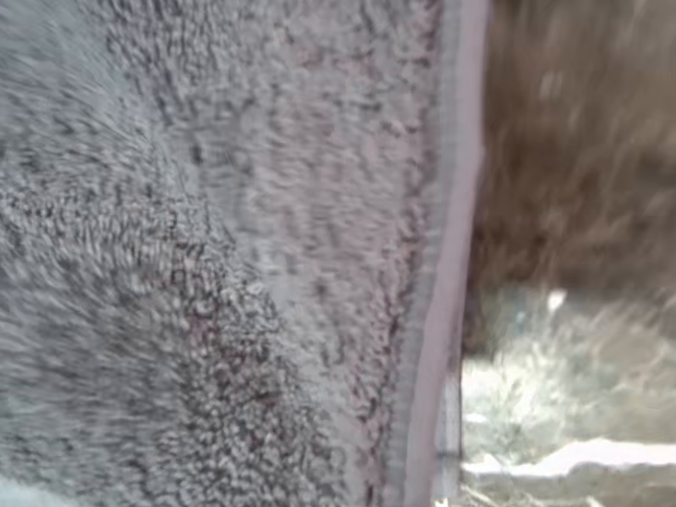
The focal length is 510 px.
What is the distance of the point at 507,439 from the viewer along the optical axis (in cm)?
14.5

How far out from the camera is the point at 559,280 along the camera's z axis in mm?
128

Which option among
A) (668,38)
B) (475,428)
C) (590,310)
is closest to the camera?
(668,38)

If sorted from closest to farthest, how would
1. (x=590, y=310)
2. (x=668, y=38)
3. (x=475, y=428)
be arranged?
(x=668, y=38) < (x=590, y=310) < (x=475, y=428)

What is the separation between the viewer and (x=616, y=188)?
117 millimetres

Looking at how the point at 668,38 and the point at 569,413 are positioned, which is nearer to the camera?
the point at 668,38

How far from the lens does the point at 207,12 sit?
131 mm

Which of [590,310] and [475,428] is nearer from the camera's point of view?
[590,310]

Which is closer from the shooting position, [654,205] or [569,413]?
[654,205]

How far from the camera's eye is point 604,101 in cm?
11.3

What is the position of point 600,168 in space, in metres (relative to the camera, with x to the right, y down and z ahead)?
(0.064, -0.019, 0.117)

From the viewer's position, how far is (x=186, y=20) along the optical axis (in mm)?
133

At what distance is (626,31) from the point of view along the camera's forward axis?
0.108 meters

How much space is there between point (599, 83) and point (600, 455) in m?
0.095

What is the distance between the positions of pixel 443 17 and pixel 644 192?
0.202ft

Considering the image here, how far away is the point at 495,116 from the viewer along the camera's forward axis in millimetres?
123

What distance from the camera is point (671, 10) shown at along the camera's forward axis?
10.4cm

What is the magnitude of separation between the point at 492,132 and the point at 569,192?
2.4 cm

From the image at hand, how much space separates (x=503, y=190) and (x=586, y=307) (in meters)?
0.036

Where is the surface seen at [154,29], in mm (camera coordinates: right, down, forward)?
(-45, -52, 136)

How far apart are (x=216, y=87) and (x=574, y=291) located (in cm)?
10.4

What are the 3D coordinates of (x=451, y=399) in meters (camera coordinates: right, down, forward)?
(0.035, 0.042, 0.149)
